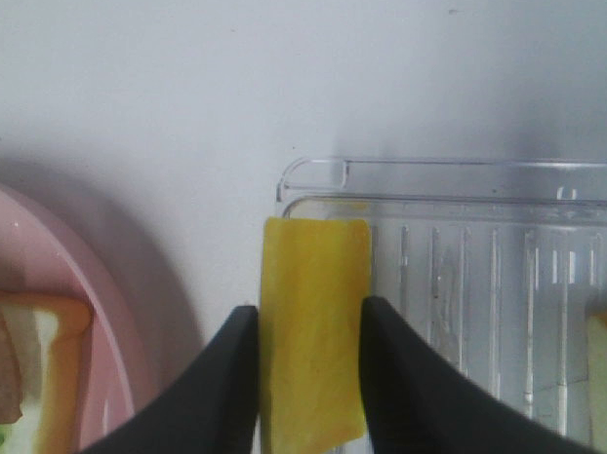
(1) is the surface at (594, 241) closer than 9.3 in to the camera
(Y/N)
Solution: Y
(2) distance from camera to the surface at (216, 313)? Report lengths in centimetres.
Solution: It's roughly 19.5 cm from the lens.
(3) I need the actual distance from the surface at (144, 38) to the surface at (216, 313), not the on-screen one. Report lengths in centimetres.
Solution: Close to 11.5 cm.
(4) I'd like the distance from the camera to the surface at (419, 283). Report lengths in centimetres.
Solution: It's roughly 18.0 cm from the lens.
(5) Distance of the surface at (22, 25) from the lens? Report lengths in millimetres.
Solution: It's about 206 mm away.
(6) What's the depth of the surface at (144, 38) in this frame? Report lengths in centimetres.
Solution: Depth: 19.7 cm.
